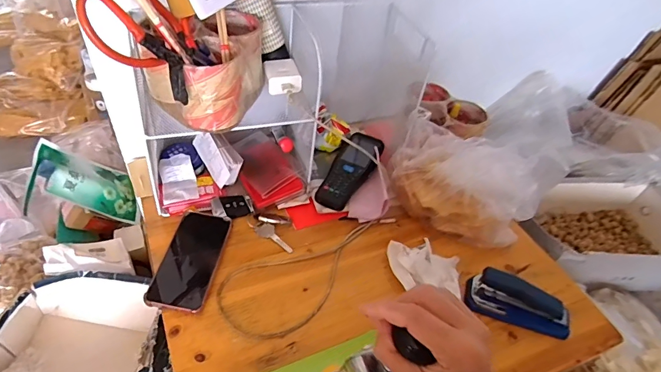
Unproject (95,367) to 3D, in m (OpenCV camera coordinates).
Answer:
(-0.410, 0.316, 0.657)

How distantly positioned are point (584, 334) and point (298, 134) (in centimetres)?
49.9

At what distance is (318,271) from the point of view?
1.889ft

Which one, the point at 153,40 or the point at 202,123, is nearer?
the point at 153,40

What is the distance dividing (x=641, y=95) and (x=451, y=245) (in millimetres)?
1129

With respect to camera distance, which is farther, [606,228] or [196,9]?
[606,228]

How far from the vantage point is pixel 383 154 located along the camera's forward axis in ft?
2.414

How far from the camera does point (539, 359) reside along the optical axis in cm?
53.2

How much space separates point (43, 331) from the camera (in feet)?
2.322

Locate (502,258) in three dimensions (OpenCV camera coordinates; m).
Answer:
(0.258, 0.112, 0.637)

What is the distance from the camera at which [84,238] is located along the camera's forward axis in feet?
3.033

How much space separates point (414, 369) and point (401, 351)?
0.015m

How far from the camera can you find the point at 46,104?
4.471 ft

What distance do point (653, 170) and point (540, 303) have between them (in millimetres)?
646

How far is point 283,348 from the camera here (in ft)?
1.609

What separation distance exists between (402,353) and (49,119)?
5.052ft

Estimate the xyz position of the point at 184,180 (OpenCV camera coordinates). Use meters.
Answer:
(-0.236, -0.009, 0.639)

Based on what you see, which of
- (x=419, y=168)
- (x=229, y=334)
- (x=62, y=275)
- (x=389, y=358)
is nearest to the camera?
(x=389, y=358)

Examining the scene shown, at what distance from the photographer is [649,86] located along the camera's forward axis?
4.396 feet

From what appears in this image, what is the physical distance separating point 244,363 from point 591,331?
457 mm

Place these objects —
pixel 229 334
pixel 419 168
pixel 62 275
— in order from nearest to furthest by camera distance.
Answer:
pixel 229 334 → pixel 419 168 → pixel 62 275

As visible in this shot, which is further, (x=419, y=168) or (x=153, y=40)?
(x=419, y=168)

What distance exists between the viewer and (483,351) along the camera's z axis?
0.885ft
